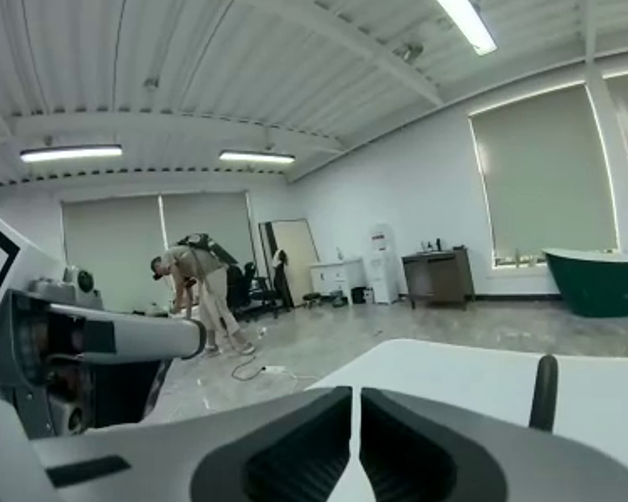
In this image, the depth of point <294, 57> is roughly 2.27 meters.
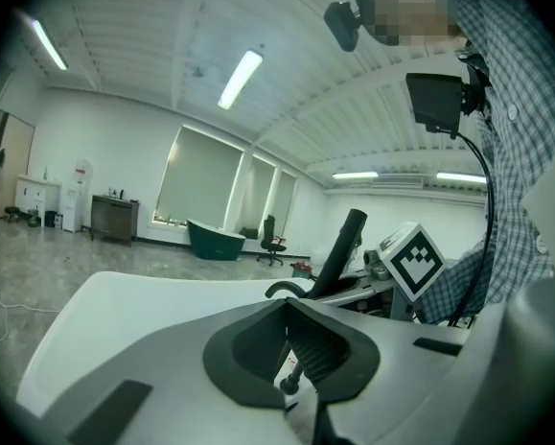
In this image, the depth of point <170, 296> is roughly 0.66 meters.
